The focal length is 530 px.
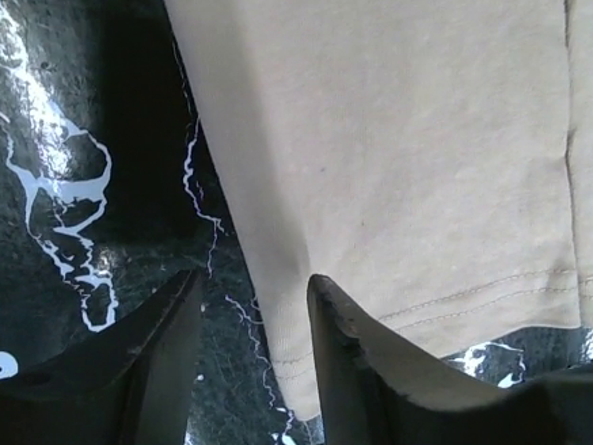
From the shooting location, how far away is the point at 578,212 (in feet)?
0.595

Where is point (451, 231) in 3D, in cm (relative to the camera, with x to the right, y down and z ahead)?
(5.0, 0.3, 17.4)

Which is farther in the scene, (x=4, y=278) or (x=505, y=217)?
(x=505, y=217)

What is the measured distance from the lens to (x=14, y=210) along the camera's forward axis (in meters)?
0.138

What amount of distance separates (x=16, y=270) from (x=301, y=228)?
8.3 cm

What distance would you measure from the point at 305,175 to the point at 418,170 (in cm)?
3.5

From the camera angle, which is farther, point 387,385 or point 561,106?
point 561,106

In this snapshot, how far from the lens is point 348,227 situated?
16.3cm

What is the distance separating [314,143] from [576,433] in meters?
0.121

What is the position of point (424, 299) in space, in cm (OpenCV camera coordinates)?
(4.3, 2.6, 18.5)

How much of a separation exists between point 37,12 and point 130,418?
0.319ft

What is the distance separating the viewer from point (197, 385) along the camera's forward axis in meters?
0.181

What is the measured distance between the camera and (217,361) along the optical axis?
179 millimetres

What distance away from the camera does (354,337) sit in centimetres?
9.8

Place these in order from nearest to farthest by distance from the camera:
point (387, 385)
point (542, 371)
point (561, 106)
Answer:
1. point (387, 385)
2. point (561, 106)
3. point (542, 371)

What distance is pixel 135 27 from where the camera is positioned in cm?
12.6

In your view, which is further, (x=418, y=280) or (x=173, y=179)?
(x=418, y=280)

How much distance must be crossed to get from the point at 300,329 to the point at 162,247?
2.05 inches

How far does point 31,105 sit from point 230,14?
0.054 meters

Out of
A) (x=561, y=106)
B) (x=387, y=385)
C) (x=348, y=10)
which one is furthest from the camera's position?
(x=561, y=106)

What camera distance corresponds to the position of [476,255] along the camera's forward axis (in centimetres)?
18.2

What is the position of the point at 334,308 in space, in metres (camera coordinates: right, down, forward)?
(0.008, 0.019, 0.116)

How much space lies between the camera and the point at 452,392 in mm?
72
